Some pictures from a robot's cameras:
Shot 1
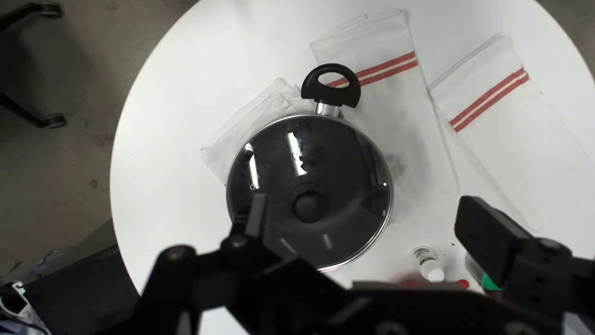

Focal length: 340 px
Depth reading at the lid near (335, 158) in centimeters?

That's 50.5 centimeters.

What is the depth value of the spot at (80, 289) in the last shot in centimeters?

Around 96.8 centimeters.

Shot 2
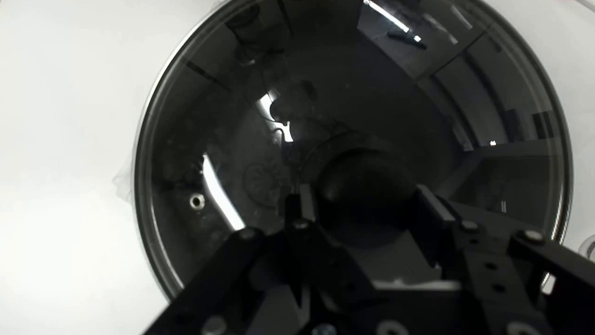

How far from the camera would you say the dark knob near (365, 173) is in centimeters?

16.1 centimeters.

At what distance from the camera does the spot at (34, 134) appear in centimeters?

Maybe 32.9 centimeters.

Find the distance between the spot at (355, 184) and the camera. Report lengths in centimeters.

Maybe 16.0 centimeters.

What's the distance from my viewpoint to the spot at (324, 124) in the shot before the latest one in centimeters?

About 49.2 centimeters.

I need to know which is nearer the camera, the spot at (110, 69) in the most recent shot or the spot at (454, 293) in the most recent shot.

The spot at (454, 293) in the most recent shot is the nearer one.

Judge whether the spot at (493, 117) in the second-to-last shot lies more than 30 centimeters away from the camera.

yes

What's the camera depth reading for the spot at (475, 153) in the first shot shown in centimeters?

Close to 60.1 centimeters.

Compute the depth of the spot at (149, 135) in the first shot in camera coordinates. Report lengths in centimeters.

Its depth is about 61.6 centimeters.

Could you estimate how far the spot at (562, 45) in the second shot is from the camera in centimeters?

The camera is 31.2 centimeters from the spot at (562, 45) in the second shot.

